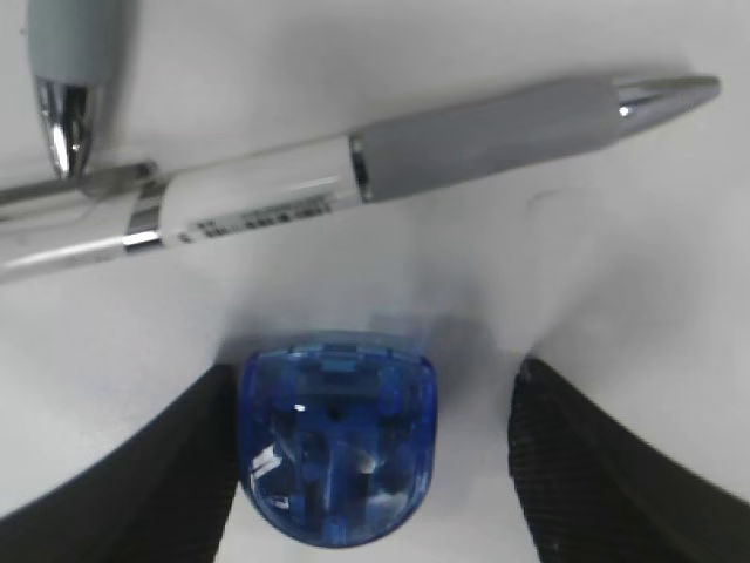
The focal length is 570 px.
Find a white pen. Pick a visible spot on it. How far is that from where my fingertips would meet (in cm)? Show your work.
Where the fingertips would meet: at (371, 380), depth ≈ 12.1 cm
White pen: at (125, 211), depth ≈ 9.3 cm
Forward = object depth - fingertip depth = 9.3 - 12.1 = -2.8 cm
Right of the fingertips ≈ -3.9 cm
Down from the fingertips ≈ -3.3 cm
Total distance = sqrt(forward^2 + right^2 + down^2) = sqrt((-2.8)^2 + (-3.9)^2 + (-3.3)^2) = 5.8 cm
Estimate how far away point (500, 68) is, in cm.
9.0
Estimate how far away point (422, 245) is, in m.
0.104
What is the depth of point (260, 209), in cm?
9.1
